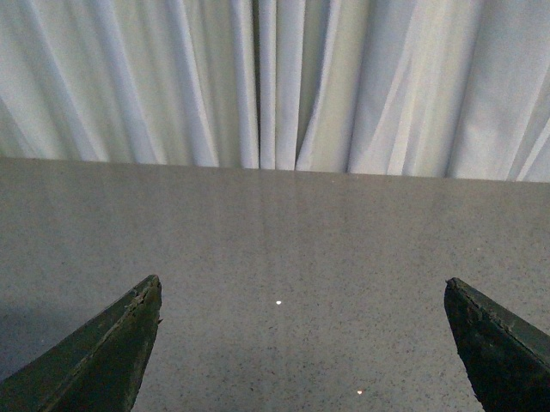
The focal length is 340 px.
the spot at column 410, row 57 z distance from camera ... 51cm
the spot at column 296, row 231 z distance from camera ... 51cm
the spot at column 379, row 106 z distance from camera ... 57cm
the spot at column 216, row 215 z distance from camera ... 55cm
